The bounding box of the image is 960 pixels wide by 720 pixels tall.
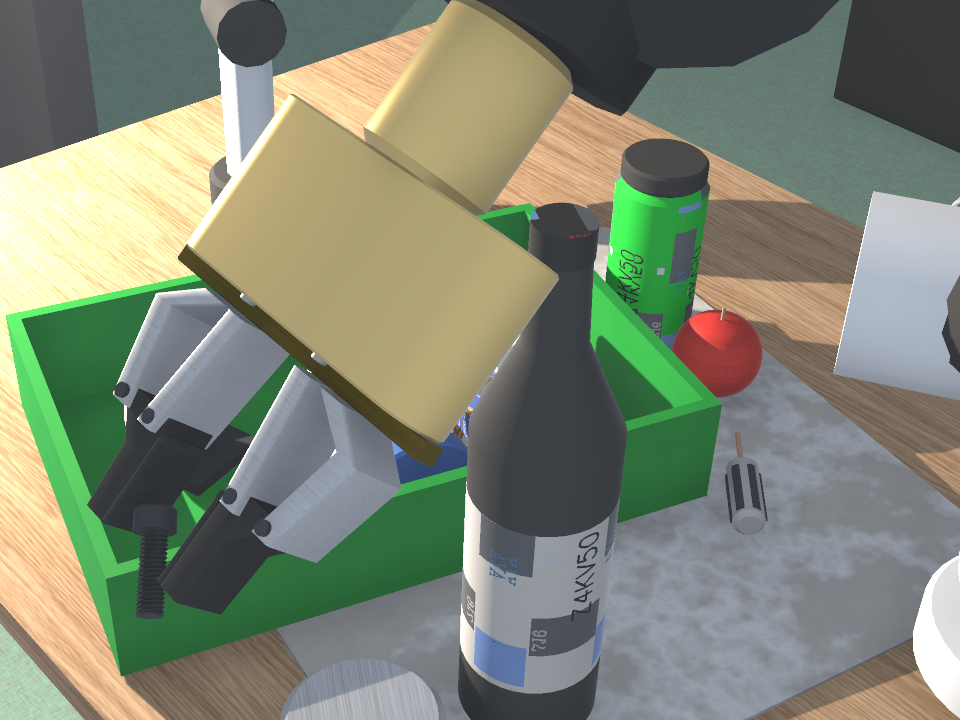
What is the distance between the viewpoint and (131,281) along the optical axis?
113.7cm

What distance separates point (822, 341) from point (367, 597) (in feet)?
1.393

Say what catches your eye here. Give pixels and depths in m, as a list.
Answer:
- jar [658, 231]: 1.003 m
- screwdriver [745, 493]: 0.929 m

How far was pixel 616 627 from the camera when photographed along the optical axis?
863 mm

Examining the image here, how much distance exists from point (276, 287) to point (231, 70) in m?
0.769

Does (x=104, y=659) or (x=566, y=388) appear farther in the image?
(x=104, y=659)

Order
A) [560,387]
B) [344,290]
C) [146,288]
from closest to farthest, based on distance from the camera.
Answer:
1. [344,290]
2. [560,387]
3. [146,288]

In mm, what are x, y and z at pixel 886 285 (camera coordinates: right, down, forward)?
(209, -38, 768)

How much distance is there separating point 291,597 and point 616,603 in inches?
7.50

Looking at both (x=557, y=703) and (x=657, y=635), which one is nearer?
(x=557, y=703)

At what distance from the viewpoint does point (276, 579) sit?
0.831 m

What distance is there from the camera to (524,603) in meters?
0.731

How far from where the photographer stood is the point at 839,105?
3271 millimetres

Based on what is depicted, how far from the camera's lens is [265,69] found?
1.148 meters

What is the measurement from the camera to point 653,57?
394mm

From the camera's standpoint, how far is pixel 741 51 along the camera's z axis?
397 millimetres

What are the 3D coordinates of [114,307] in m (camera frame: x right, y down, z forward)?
(-0.241, -0.035, 0.985)

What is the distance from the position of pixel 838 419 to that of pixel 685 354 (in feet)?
0.382
